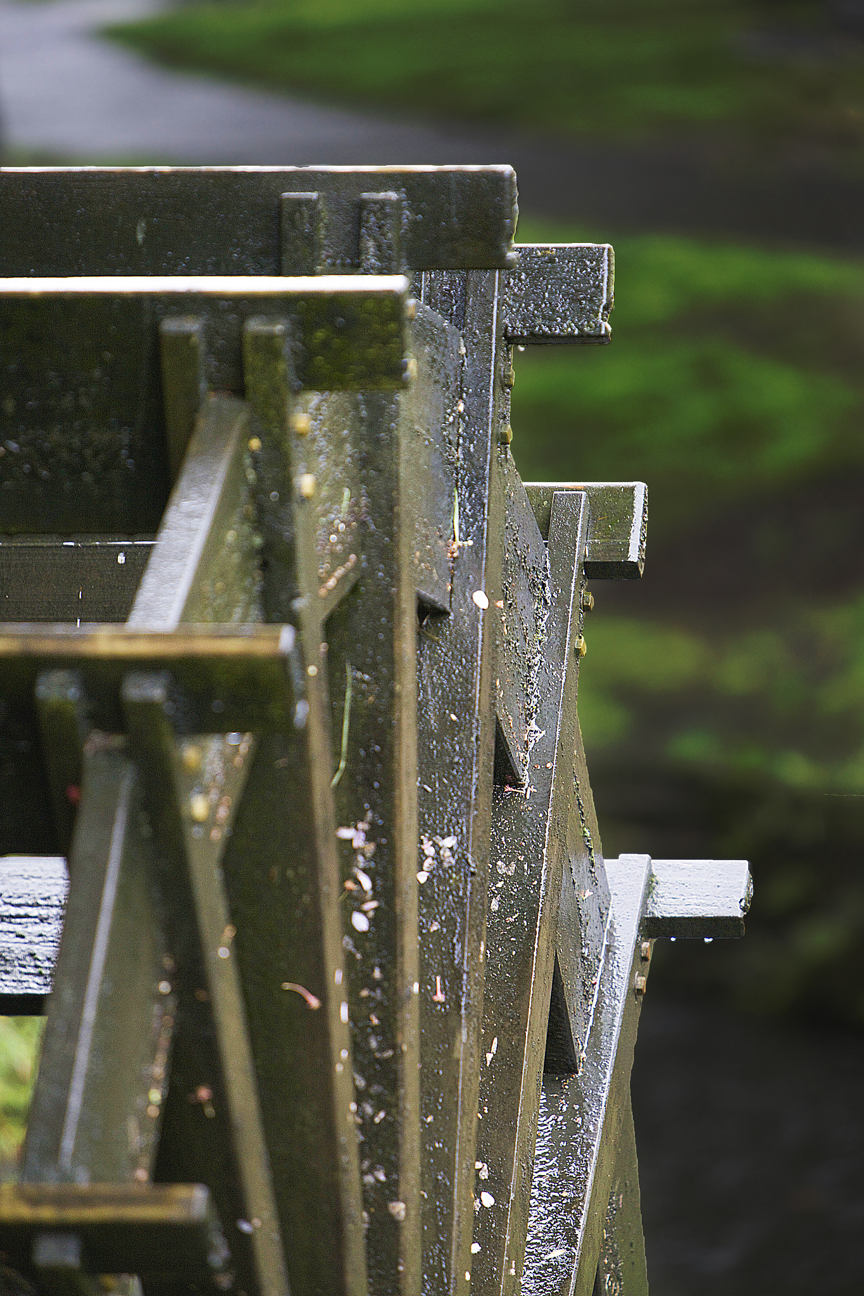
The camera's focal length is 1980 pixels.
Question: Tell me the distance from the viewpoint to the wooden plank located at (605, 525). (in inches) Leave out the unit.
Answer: 72.5

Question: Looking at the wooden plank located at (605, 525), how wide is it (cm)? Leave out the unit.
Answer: 9.9

